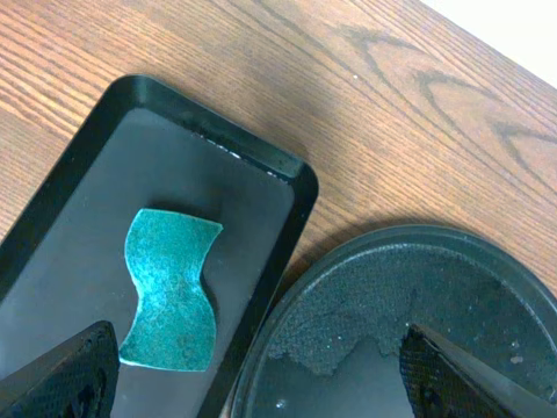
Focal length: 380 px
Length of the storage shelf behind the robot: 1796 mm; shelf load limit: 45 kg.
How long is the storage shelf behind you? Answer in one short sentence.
The storage shelf behind me is 1796 mm long.
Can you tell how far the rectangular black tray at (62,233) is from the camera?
Somewhere near 289 mm.
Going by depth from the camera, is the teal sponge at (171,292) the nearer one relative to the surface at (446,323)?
Yes
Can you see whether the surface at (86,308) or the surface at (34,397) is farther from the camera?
The surface at (86,308) is deeper.
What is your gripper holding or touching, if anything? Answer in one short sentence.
My gripper is open and doesn't appear to be holding anything.
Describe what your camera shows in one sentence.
A teal sponge with curved sides lies in a dark rectangular tray beside a round dark dish on a wood-grain surface, with two black gripper fingers at the bottom of the view.
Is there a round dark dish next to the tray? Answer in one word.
Yes
